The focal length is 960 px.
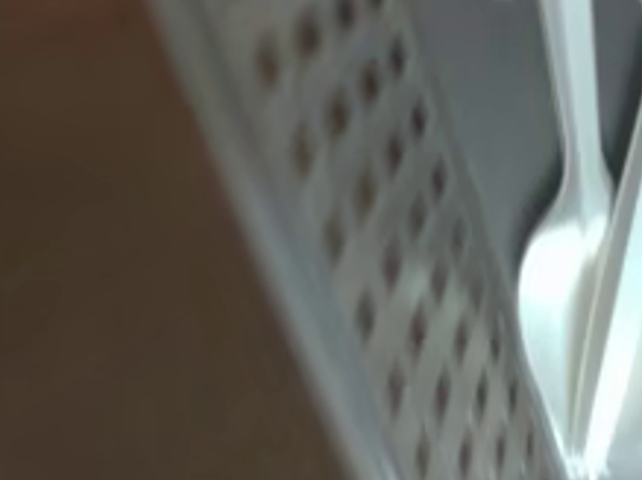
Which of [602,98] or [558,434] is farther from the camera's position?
[558,434]

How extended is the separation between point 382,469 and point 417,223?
51mm

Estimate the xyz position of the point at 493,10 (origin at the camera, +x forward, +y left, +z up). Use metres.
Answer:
(0.197, -0.036, 0.048)

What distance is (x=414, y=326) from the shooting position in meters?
0.168

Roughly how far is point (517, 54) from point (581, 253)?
0.153 ft

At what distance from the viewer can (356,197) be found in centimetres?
15.5

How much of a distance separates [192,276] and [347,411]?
4.25 inches

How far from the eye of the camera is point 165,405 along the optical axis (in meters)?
0.263

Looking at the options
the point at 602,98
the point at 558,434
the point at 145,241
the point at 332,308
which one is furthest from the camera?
the point at 145,241

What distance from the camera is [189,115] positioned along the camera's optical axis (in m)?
0.229

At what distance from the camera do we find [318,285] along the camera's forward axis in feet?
0.454

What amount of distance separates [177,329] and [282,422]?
0.117ft

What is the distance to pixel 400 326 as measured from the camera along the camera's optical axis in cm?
16.0

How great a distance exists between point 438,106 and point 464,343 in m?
0.053

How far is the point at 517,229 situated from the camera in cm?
21.5

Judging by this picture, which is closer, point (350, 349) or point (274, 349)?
point (350, 349)

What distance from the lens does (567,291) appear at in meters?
0.210

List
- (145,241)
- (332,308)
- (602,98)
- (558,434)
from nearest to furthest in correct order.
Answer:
1. (332,308)
2. (602,98)
3. (558,434)
4. (145,241)

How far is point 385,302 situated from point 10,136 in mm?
121

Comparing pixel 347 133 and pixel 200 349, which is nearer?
pixel 347 133

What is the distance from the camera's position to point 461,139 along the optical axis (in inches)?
8.28

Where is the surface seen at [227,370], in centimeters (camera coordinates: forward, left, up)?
(25.4, 2.2, -3.3)

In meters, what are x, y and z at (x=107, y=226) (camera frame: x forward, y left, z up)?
(0.246, 0.048, 0.003)
